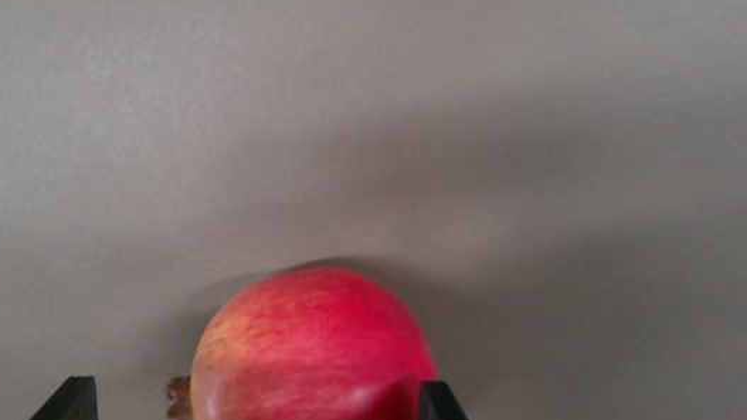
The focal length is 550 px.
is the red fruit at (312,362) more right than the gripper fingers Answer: yep
